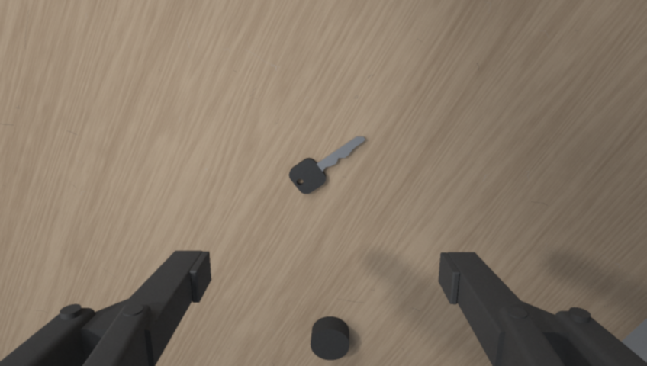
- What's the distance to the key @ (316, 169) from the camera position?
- 24.0 centimetres
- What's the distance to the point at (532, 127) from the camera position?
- 22.8 centimetres
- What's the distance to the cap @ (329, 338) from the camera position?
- 27.1 centimetres
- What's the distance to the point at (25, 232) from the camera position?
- 26.9 centimetres
